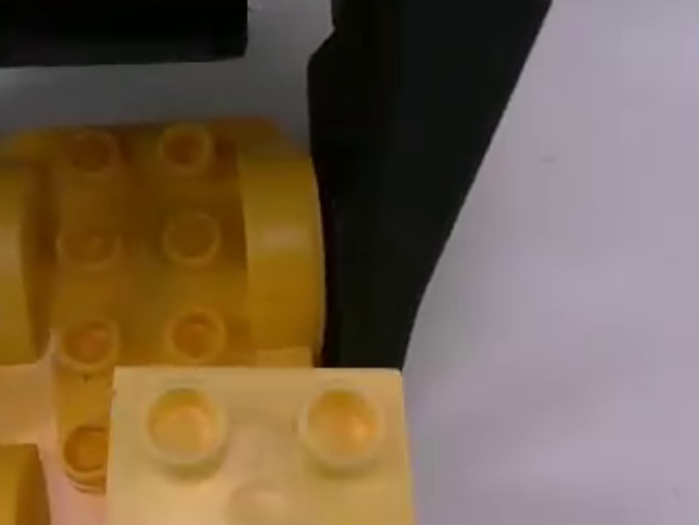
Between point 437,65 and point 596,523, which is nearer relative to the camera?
point 437,65

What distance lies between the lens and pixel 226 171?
0.129 meters

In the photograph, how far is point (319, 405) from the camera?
94 mm

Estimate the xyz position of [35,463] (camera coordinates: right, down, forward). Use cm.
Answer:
(-4.4, 2.8, 11.2)

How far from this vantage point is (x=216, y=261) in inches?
4.92

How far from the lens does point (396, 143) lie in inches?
4.19

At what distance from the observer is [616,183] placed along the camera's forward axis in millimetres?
173

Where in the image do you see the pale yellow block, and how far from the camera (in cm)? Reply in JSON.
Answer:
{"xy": [259, 495], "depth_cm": 8.8}

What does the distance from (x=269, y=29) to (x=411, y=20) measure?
0.280 feet

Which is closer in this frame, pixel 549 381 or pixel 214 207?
pixel 214 207

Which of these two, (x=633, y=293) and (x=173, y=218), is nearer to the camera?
(x=173, y=218)

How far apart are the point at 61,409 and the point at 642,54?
14.0 cm

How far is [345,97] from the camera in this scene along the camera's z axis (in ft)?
0.394

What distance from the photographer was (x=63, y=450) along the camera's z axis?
4.49 inches

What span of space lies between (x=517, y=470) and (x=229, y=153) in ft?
0.236

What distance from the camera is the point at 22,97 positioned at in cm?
16.5

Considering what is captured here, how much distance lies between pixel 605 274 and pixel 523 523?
0.050m

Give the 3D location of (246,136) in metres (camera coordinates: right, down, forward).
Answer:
(-0.017, -0.020, 0.134)
